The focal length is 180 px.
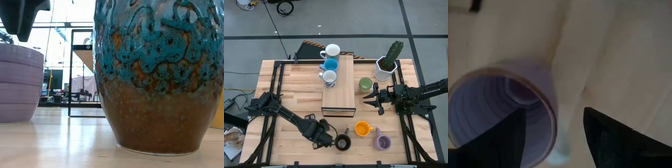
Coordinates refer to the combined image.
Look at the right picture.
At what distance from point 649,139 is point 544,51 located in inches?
6.87

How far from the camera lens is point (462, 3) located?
201mm

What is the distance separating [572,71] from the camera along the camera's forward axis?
233 millimetres

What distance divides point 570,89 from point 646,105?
0.336 ft

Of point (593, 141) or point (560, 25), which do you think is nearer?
point (593, 141)

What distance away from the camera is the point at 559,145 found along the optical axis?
0.265 metres

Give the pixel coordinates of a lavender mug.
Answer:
(490, 111)

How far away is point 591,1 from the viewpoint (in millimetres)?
209

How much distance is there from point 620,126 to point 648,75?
0.177 metres

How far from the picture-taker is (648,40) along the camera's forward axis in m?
0.222

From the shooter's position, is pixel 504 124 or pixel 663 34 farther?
pixel 663 34

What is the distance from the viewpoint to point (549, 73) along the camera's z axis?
0.232 m

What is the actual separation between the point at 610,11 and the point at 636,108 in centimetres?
13.0

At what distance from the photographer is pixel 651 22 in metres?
0.216

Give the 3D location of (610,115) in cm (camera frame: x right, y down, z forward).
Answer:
(6.8, 4.3, 25.2)

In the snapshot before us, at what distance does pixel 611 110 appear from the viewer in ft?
0.821

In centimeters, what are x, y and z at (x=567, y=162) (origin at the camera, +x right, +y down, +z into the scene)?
(1.1, 12.0, 27.3)

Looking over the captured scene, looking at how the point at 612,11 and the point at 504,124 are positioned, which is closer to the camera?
the point at 504,124
